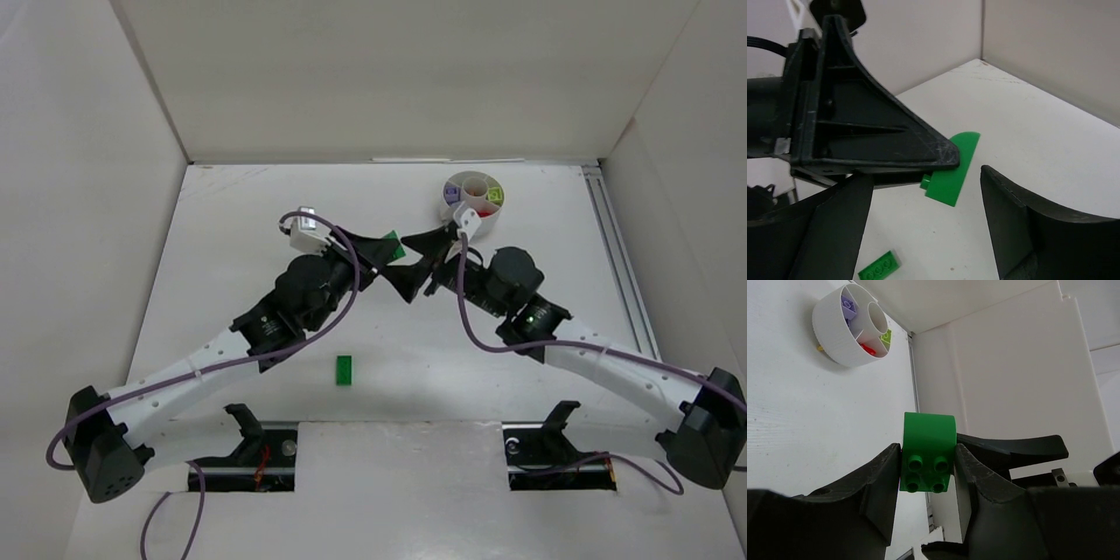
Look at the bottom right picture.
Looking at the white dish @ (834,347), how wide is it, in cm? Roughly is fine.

14 centimetres, roughly.

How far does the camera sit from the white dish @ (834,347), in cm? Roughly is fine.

It's about 43 centimetres away.

